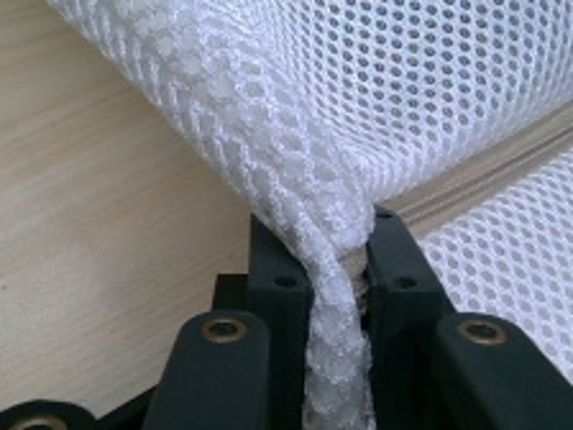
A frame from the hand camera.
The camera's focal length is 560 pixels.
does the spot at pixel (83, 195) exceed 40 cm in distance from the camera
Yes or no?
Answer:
No.
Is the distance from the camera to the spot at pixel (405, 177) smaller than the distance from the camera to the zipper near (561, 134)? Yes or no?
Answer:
Yes.
